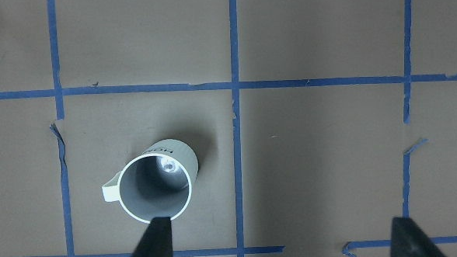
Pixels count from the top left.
How much lateral travel brings the tool tip in line with the cup?
The TCP must translate sideways to align with the cup, by 14.9 cm left.
Could you estimate how far the cup is from the camera?
Looking through the camera, the cup is about 49.2 cm away.
